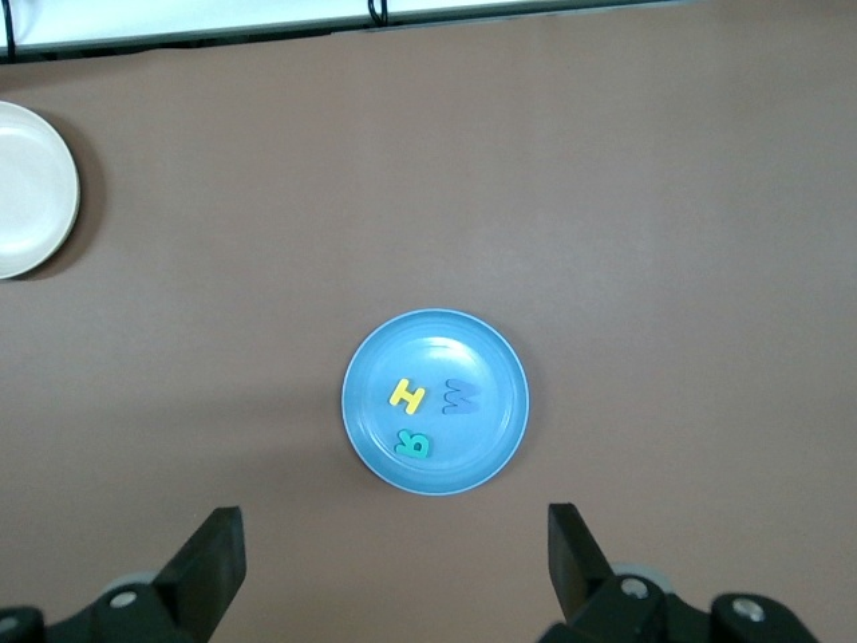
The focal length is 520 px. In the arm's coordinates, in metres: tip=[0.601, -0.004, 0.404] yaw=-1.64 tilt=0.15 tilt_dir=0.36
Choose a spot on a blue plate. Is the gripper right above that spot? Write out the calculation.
Blue plate: pixel (435, 395)
Going straight down, the gripper lands at: (441, 384)
Error right in the image ≈ -0.006 m
Error up in the image ≈ -0.012 m
Image right, in the arm's axes = (cos(yaw), sin(yaw)) = (cos(-1.64), sin(-1.64)) = (-0.069, -0.998)
Image up, in the arm's axes = (-sin(yaw), cos(yaw)) = (0.998, -0.069)
Move = error right × image right + error up × image up = -0.006 × (-0.069, -0.998) + (-0.012) × (0.998, -0.069) = (-0.012, 0.007) m
Target = tip + move = (0.601, -0.004) + (-0.012, 0.007) = (0.589, 0.003) m
Length of the move = √((-0.012)² + 0.007²) = 0.014 m
Lined up (within 0.02 m)? 0.014 < 0.02, so yes
